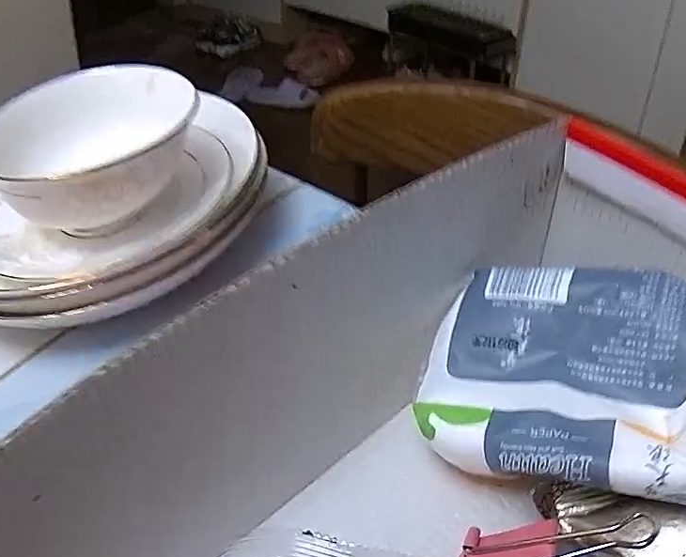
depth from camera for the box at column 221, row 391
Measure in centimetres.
Somewhere near 20.4 cm.
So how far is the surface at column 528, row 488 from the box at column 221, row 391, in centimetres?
Estimated: 13.4 cm.
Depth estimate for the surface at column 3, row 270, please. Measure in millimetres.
Roughly 319 mm from the viewpoint.
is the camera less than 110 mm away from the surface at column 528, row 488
No.
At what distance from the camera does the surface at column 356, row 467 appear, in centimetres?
27.1 cm or so.
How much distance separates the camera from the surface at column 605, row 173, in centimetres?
The camera is 27.1 cm from the surface at column 605, row 173.
